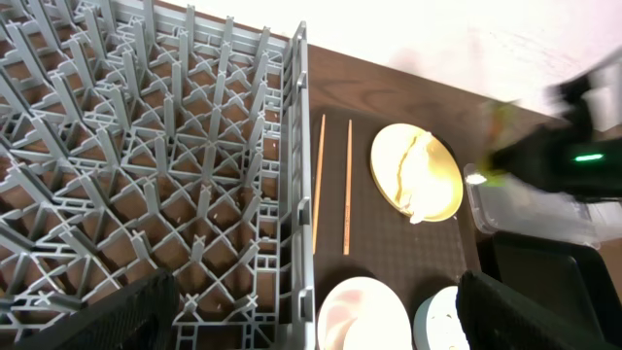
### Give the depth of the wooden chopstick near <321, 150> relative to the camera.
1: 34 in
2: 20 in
2

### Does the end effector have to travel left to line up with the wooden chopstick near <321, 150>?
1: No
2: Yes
1

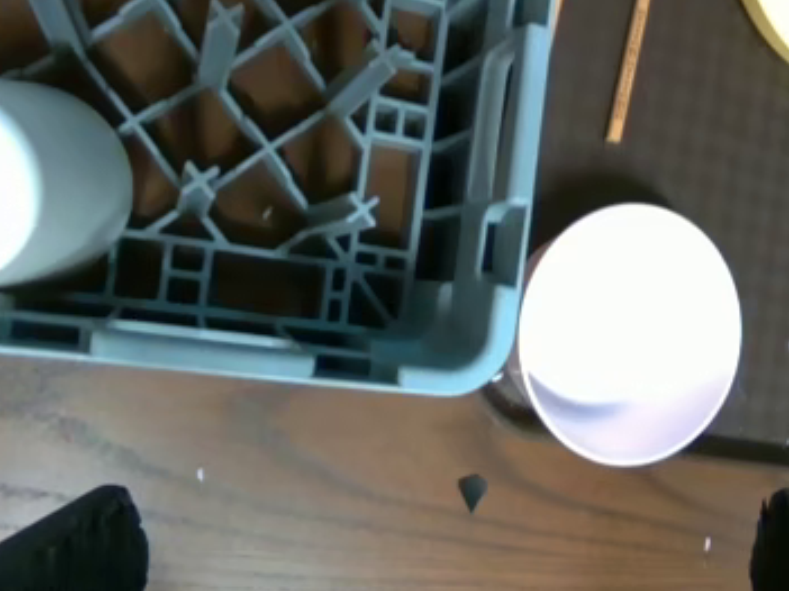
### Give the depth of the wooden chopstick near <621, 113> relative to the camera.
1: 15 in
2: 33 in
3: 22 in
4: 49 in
1

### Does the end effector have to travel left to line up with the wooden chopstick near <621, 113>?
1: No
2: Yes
1

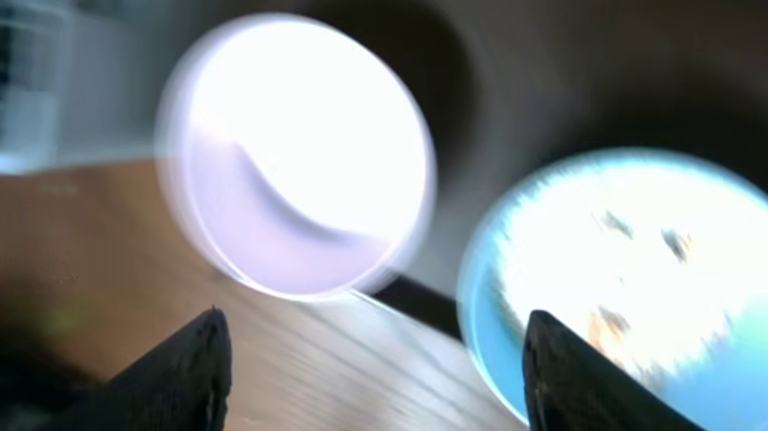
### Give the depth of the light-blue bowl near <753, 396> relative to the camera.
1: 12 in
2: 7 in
2

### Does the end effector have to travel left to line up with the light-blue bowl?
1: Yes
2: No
2

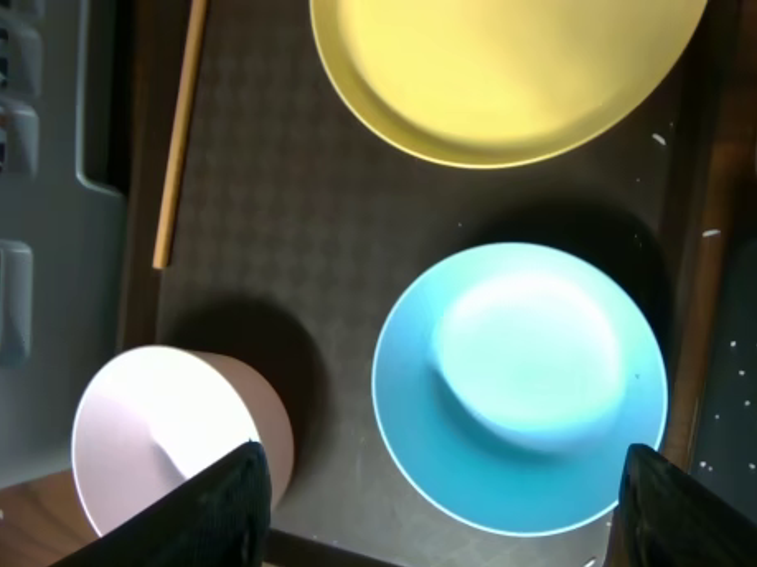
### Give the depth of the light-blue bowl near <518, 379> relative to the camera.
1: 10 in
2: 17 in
1

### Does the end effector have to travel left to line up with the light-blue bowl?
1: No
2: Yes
1

